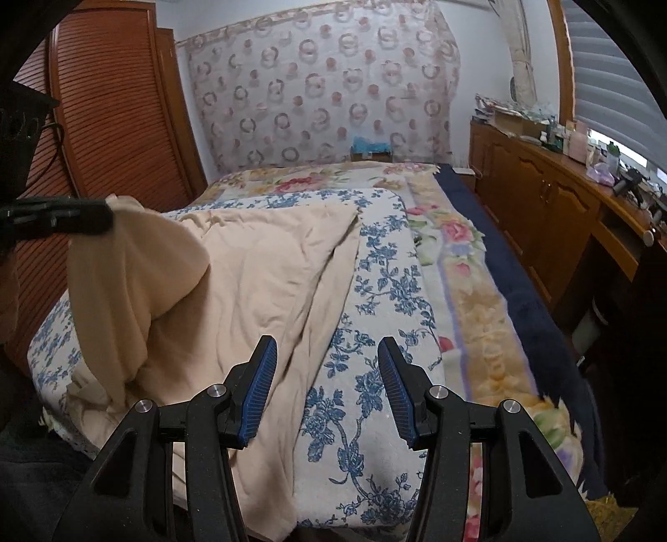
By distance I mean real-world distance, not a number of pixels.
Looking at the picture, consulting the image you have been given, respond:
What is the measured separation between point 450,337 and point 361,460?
43.8cm

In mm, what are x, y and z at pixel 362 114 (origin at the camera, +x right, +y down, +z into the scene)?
(301, -1336, 1808)

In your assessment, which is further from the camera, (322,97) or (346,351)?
(322,97)

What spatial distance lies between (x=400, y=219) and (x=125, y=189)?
122.8 centimetres

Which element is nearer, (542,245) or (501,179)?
(542,245)

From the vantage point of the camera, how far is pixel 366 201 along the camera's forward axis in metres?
0.413

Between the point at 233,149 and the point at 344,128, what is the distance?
105.7 cm

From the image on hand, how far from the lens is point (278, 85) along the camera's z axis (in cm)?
169.2

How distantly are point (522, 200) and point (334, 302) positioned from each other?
153.4 centimetres

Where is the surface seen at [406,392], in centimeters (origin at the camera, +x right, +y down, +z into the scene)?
(2.7, 3.9, 7.8)

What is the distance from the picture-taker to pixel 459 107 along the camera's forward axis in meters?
1.612

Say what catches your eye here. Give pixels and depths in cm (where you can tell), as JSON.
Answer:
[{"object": "patterned curtain", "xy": [325, 91], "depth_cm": 171.2}, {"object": "beige garment", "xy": [267, 271], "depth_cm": 28.4}, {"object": "reddish louvred door", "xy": [116, 116]}, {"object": "bed", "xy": [375, 292], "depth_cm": 25.3}]

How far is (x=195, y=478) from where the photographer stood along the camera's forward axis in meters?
0.040

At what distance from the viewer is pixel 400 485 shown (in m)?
0.117

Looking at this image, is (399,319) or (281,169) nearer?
(399,319)

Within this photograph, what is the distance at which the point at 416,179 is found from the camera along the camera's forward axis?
1.200 m

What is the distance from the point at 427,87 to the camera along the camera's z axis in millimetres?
1522

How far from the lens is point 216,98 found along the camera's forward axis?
176.3cm
